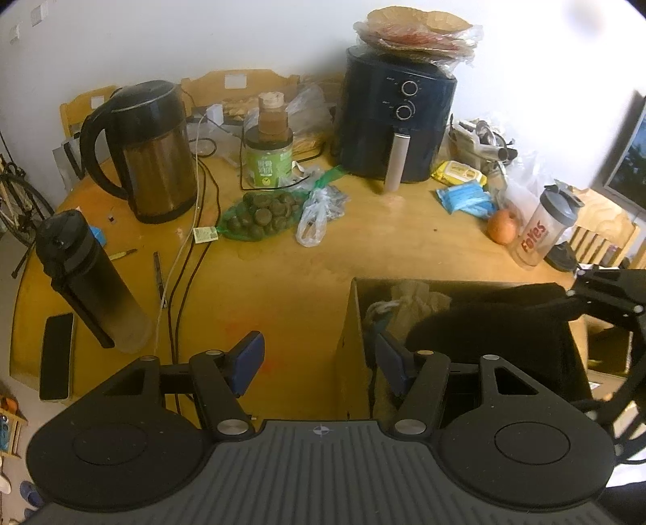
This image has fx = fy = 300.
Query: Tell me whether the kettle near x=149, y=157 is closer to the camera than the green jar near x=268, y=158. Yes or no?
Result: yes
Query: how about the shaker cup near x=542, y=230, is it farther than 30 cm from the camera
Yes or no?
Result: yes
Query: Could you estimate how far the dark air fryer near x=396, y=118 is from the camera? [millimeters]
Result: Its depth is about 517 mm.
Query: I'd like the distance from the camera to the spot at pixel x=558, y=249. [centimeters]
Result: It's roughly 55.5 cm from the lens.
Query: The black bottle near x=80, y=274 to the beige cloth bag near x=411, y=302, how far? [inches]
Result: approx 12.1 in
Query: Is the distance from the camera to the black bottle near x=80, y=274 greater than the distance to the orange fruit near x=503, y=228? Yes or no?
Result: no
